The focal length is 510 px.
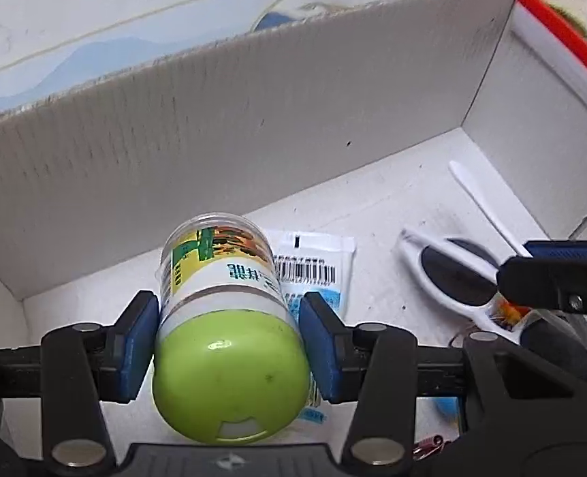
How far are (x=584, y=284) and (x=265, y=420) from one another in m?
0.106

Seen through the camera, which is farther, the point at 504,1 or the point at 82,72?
the point at 82,72

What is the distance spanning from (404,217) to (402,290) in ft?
0.142

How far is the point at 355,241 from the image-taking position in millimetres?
261

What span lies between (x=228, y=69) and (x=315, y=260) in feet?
0.336

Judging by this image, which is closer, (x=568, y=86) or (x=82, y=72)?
(x=568, y=86)

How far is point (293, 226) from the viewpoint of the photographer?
0.263 m

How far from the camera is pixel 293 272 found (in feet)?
0.769

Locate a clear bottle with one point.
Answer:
[221,265]

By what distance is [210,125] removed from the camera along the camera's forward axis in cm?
19.6

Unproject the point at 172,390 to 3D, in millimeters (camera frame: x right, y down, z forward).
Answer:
(-30, 39, 124)

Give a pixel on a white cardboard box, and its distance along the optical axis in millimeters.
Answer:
[201, 129], 196 millimeters

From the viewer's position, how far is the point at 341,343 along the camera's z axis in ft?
0.381

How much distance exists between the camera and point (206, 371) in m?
0.122

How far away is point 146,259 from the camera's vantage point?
24.3 centimetres

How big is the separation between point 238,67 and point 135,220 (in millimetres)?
84

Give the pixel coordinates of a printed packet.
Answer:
[313,265]

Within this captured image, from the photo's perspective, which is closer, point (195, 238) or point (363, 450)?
point (363, 450)

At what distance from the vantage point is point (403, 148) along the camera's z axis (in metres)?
0.293

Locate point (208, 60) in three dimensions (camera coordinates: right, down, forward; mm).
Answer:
(-30, -62, 171)
